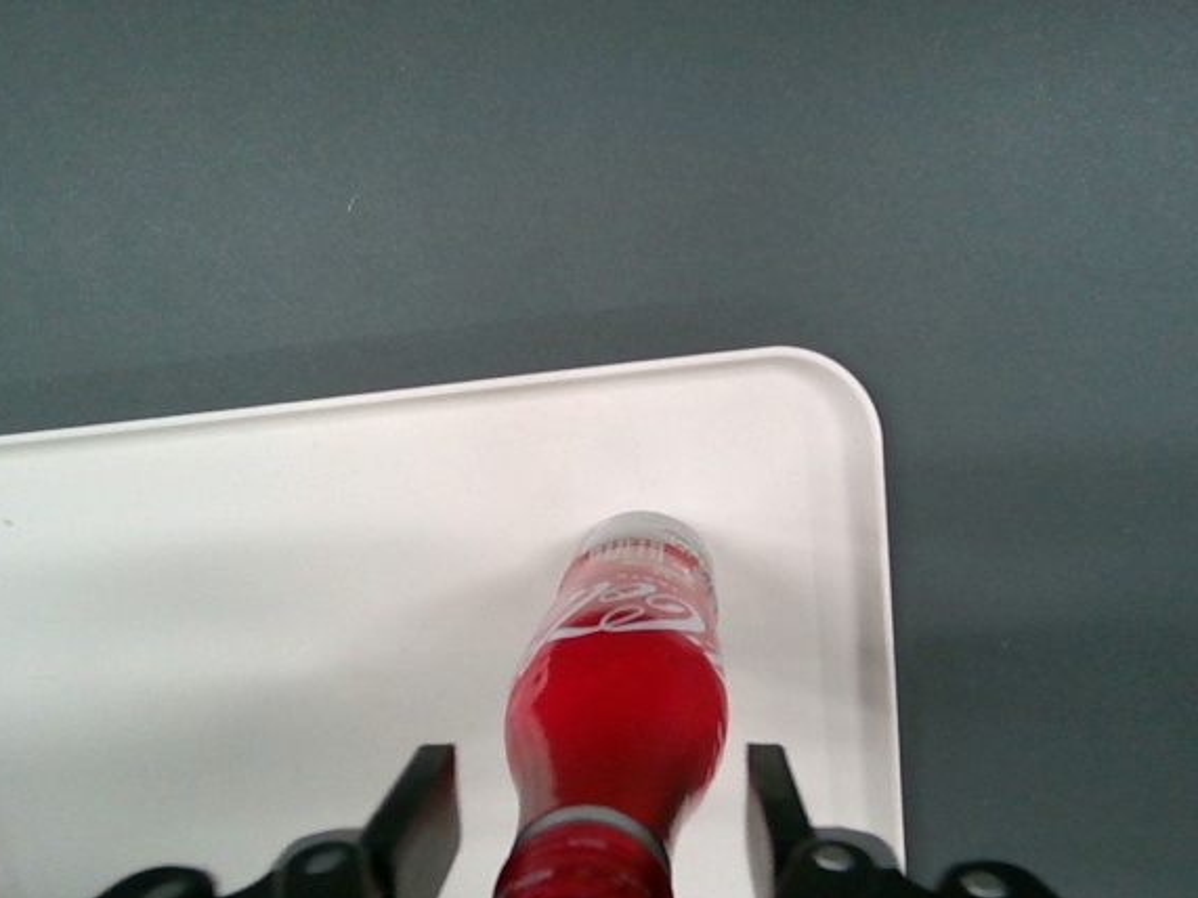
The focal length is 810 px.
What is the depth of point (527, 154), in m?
0.271
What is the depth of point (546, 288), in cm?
27.9
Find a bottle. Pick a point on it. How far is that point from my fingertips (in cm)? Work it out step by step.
Where the fingertips would meet: pixel (590, 782), depth ≈ 15.5 cm
Bottle: pixel (615, 712), depth ≈ 15.9 cm
Forward = object depth − fingertip depth = 15.9 − 15.5 = 0.4 cm
Right of the fingertips ≈ 0.5 cm
Down from the fingertips ≈ -1.2 cm
Total distance = √(forward² + right² + down²) = √(0.4² + 0.5² + (-1.2)²) = 1.4 cm
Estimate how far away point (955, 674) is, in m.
0.300
